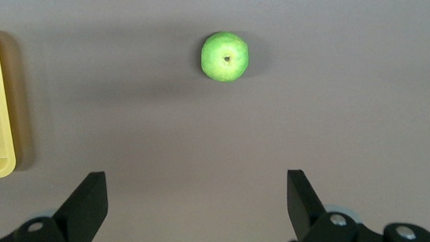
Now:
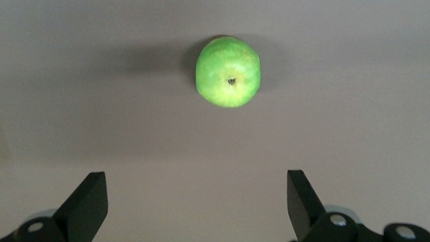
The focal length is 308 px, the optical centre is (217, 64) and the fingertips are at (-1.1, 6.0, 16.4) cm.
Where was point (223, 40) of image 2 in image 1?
[221, 33]
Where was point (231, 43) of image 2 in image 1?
[226, 33]
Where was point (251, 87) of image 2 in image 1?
[241, 63]
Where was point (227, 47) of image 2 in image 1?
[223, 35]
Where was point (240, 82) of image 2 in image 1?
[233, 58]
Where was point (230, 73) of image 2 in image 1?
[226, 52]
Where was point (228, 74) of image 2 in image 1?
[224, 53]
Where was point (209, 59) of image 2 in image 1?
[210, 43]
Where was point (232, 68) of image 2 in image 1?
[227, 49]
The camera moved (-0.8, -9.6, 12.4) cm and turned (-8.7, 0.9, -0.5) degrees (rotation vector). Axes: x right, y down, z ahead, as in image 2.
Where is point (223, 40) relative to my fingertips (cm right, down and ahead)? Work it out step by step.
Same point in image 1: (221, 33)
Lens distortion: small
With the camera's turn undone = (221, 33) rotated by (8.7, -0.9, 0.5) degrees = (217, -15)
Shift in y = -15 - 40 = -55 px
Pixels from centre = -15 - 64 = -79 px
Depth = (focal length * move down - pixels from centre * move ahead) / shift = (308 * (-9.6) - (-79) * 12.4) / (-55) = (-2956.8 - (-979.6)) / (-55) = -1977.2 / (-55) = 35.9 cm
Right of the camera = (x - centre x) * depth / focal length = (223 - 217) * 35.9 / 308 = 0.7 cm
Down from the camera = (y - centre y) * depth / focal length = (40 - 64) * 35.9 / 308 = -2.8 cm
From the fingertips = (right, down, depth) - fingertips = (0.7, -2.8, 35.9) - (-1.1, 6.0, 16.4) = (1.8, -8.8, 19.5) cm
Between the fingers? no
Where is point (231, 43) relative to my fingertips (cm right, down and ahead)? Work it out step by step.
Same point in image 1: (226, 33)
Lens distortion: small
With the camera's turn undone = (226, 33) rotated by (8.7, -0.9, 0.5) degrees = (222, -15)
Shift in y = -15 - 43 = -58 px
Pixels from centre = -15 - 64 = -79 px
Depth = (focal length * move down - pixels from centre * move ahead) / shift = (308 * (-9.6) - (-79) * 12.4) / (-58) = (-2956.8 - (-979.6)) / (-58) = -1977.2 / (-58) = 34.1 cm
Right of the camera = (x - centre x) * depth / focal length = (231 - 217) * 34.1 / 308 = 1.6 cm
Down from the camera = (y - centre y) * depth / focal length = (43 - 64) * 34.1 / 308 = -2.3 cm
From the fingertips = (right, down, depth) - fingertips = (1.6, -2.3, 34.1) - (-1.1, 6.0, 16.4) = (2.7, -8.3, 17.7) cm
Between the fingers? no
